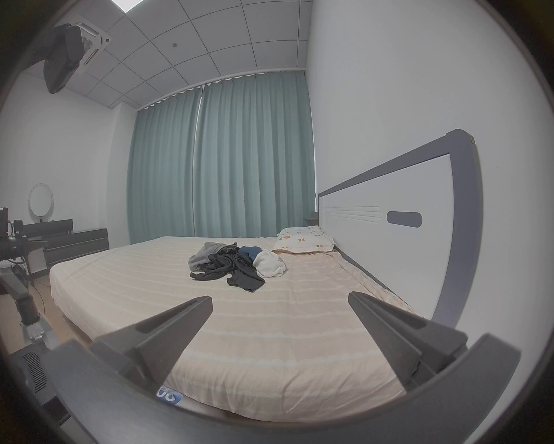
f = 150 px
**Question:** Is the camera more than 100 cm away from point 254,187?
**Answer:** Yes.

**Question:** How much extra distance from the camera does point 165,219 have compared with point 317,212? No need to be exact.
**Answer:** Approximately 26 cm.

**Question:** i need the depth for point 241,226
No need to be exact.
**Answer:** That's 193 cm.

**Question:** Where along the depth axis is point 339,152, counting from the camera? No need to be exact.
**Answer:** About 89 cm from the camera.

**Question:** If I drew a straight line from point 339,152 to point 254,187, how long would it be? No need to be exact.
**Answer:** Best guess: 121 cm.

**Question:** how far is point 255,205 from point 313,138 in real life
No need to be exact.
**Answer:** I'd say 116 cm.

**Question:** Say the depth of point 313,138. No need to be exact.
**Answer:** 174 cm or so.

